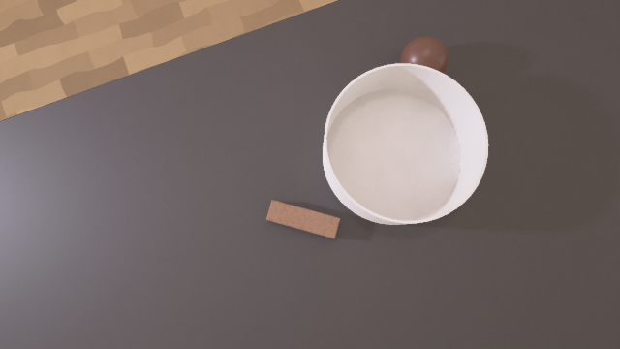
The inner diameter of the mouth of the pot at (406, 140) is 12.0 cm.
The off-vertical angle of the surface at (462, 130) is 0°.
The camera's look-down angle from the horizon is 81°.
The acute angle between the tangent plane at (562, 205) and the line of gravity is 90°.
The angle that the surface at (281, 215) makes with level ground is 0°.
